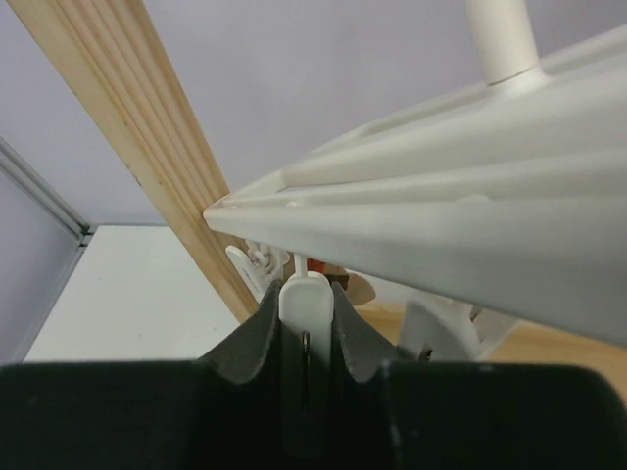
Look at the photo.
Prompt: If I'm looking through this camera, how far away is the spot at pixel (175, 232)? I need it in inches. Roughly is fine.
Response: 9

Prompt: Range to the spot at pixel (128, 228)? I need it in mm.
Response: 787

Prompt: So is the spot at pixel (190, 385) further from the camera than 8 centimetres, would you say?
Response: no

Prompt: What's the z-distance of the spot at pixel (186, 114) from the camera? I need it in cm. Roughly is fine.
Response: 20

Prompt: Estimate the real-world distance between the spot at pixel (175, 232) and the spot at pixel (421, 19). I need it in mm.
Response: 368

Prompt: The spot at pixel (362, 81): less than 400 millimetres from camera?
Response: no

